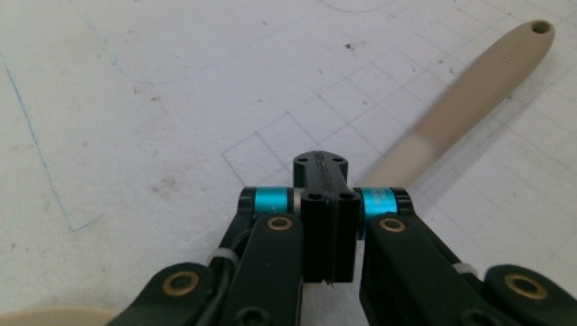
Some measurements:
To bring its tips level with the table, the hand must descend 17 millimetres.
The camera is 120 millimetres above the table.
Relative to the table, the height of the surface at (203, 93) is 0 millimetres.
